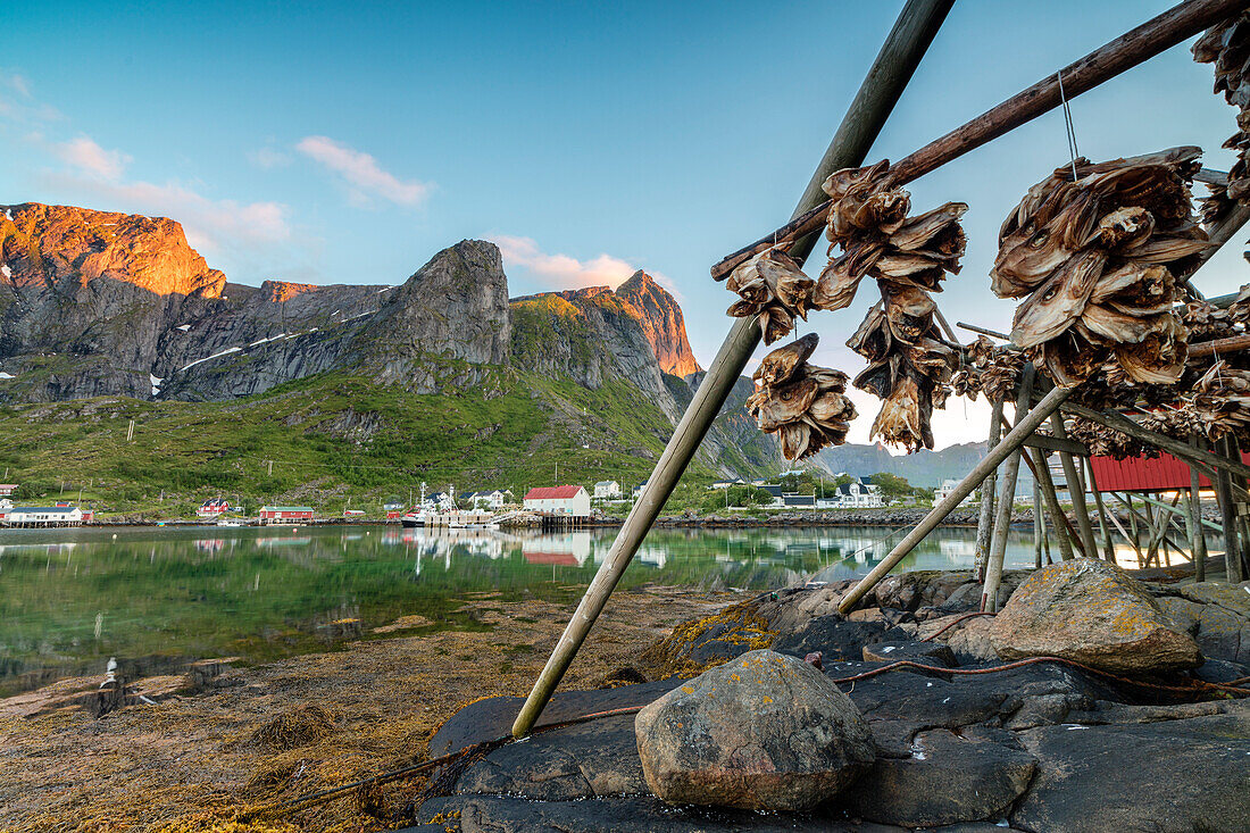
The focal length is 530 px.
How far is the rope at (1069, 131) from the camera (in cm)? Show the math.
Endpoints: (1058, 71), (1077, 179)
Actual size ≈ 33.6 cm
Size in the image = √((1077 − 1058)² + (179 − 71)²) = 110 px
Distance from the camera = focal length × actual size / size in the image = 530 × 33.6 / 110 = 161.9 cm
